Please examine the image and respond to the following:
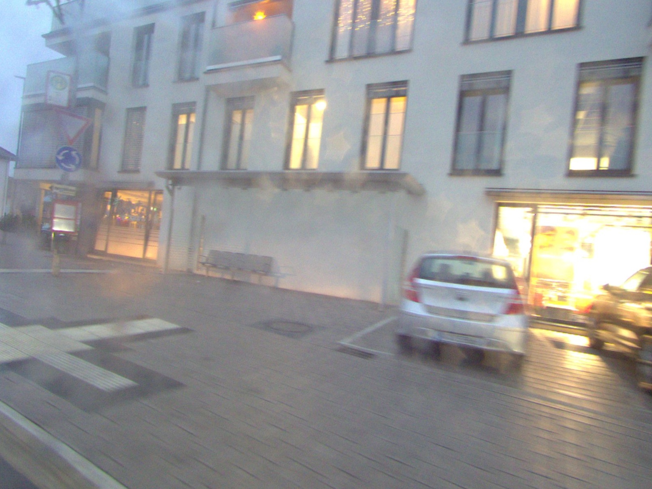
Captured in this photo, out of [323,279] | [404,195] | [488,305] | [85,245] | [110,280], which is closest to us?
[488,305]

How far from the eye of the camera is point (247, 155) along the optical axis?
12.9 m

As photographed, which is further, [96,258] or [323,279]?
[96,258]

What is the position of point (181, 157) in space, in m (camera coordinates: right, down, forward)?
(-5.27, -3.07, 14.58)

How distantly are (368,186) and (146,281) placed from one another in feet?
19.4

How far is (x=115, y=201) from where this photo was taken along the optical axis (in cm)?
1580

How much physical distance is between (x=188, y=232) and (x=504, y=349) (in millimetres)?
11414

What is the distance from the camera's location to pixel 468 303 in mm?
5213

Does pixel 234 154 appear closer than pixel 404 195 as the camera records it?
No

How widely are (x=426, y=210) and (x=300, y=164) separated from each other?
13.5ft

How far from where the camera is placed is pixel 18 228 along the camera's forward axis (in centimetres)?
1669

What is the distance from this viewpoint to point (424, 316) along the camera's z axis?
536 cm

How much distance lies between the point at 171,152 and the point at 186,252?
3756mm

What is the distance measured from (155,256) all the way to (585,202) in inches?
518

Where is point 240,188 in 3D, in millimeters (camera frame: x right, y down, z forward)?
(-2762, -1721, 12937)

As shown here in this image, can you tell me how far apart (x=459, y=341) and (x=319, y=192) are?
7414 millimetres

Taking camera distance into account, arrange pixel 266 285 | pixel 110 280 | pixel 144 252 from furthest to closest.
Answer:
pixel 144 252 > pixel 266 285 > pixel 110 280

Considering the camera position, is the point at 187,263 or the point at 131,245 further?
the point at 131,245

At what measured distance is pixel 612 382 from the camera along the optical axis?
5.25 meters

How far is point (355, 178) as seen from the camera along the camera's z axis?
9.28 meters

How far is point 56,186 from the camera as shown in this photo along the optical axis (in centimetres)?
1839

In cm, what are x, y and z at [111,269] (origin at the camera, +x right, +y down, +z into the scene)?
(-620, 71, 1139)

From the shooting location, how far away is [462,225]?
10.0 meters
